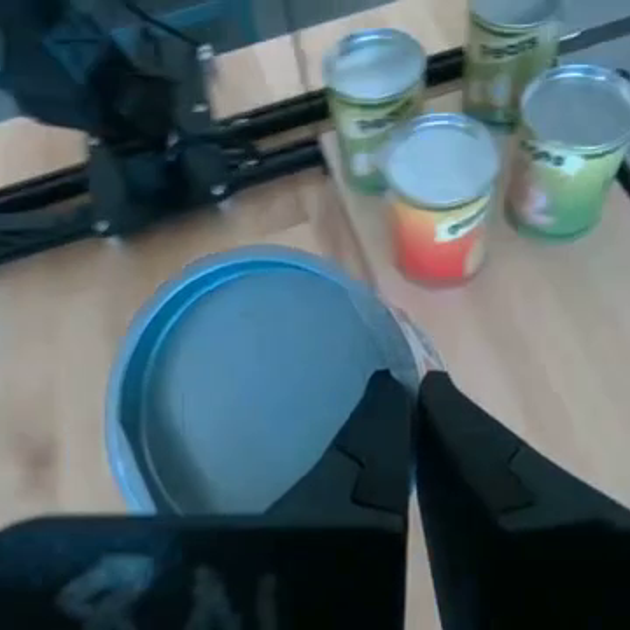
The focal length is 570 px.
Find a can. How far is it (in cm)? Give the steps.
Location: (375, 62)
Edge pixels: (329, 110), (420, 110)
Size in the image = 420 - 329 = 91 px
Actual size ≈ 6.2 cm
Depth = focal length × actual size / size in the image = 570 × 6.2 / 91 = 38.8 cm
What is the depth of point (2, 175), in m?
0.577
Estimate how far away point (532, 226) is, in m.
0.402
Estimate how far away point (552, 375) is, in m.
0.361
